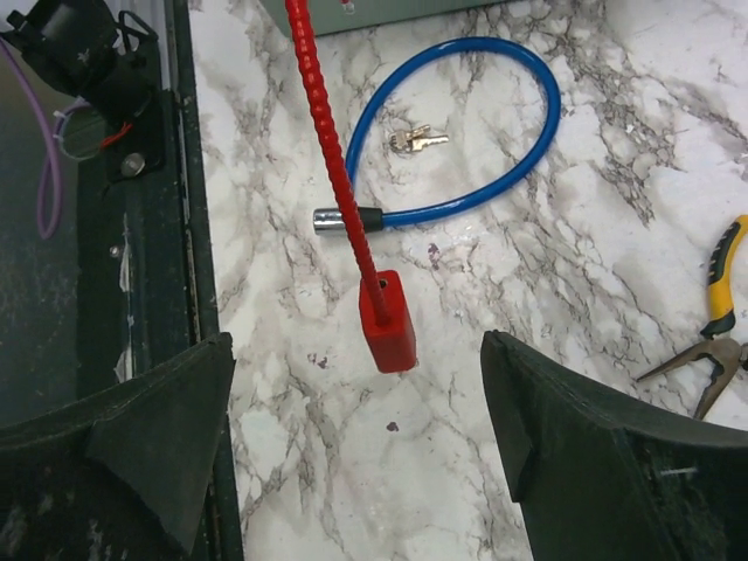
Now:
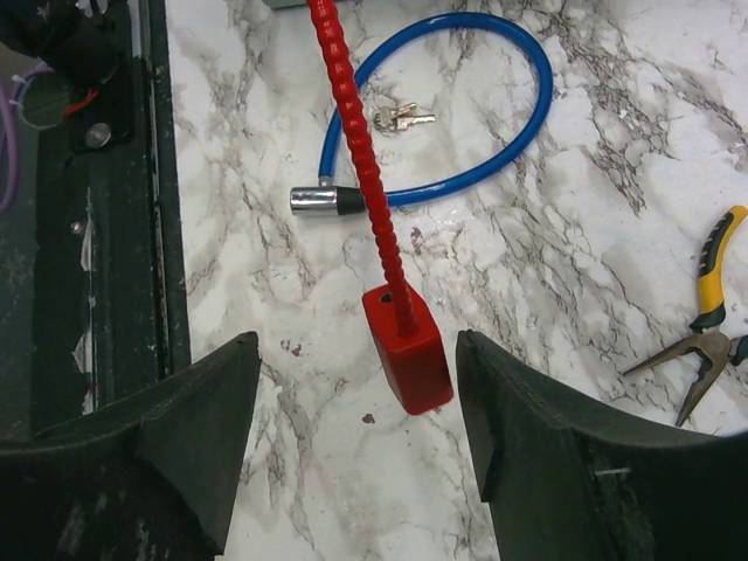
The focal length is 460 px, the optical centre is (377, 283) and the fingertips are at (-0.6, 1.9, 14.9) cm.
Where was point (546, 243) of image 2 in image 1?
[558, 256]
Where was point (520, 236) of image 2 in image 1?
[533, 249]
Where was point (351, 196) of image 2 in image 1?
[370, 216]
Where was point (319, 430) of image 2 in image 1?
[346, 438]
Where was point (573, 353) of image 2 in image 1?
[587, 361]
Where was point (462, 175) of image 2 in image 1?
[476, 193]
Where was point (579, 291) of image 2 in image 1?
[591, 301]
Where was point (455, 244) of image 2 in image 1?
[470, 259]
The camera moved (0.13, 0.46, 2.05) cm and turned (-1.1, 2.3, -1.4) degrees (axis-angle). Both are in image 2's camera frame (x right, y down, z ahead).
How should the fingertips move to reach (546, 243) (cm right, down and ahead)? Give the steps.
In image 1: (558, 256)
Lens distortion: small
With the camera's turn undone = (558, 256) rotated by (1.1, -2.3, 1.4) degrees = (538, 252)
Shift in y = 252 - 243 = 9 px, too small to triangulate
Depth by eye ≈ 35.6 cm
Right of the camera = (x - centre x) * depth / focal length = (546 - 377) * 35.6 / 460 = 13.1 cm
Down from the camera = (y - centre y) * depth / focal length = (243 - 283) * 35.6 / 460 = -3.1 cm
From the fingertips = (right, down, depth) - fingertips = (13.1, -3.1, 35.6) - (-0.6, 1.9, 14.9) = (13.7, -5.0, 20.7) cm
Would closing now pinch that exact spot? no
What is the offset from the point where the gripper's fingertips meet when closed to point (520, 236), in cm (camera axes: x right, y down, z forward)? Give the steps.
In image 1: (533, 249)
Lens distortion: small
With the camera's turn undone = (533, 249) rotated by (1.1, -2.3, 1.4) degrees = (514, 244)
Shift in y = 244 - 236 = 8 px, too small to triangulate
Depth by eye ≈ 36.1 cm
Right of the camera = (x - centre x) * depth / focal length = (520 - 377) * 36.1 / 460 = 11.2 cm
Down from the camera = (y - centre y) * depth / focal length = (236 - 283) * 36.1 / 460 = -3.7 cm
From the fingertips = (right, down, depth) - fingertips = (11.2, -3.7, 36.1) - (-0.6, 1.9, 14.9) = (11.8, -5.6, 21.2) cm
Would closing now pinch that exact spot? no
